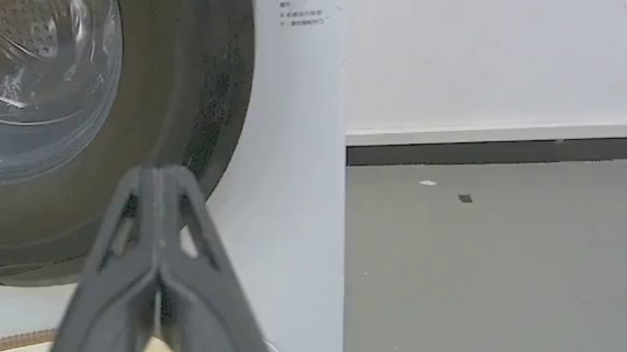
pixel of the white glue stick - Not found
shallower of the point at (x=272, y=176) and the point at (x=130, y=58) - The point at (x=130, y=58)
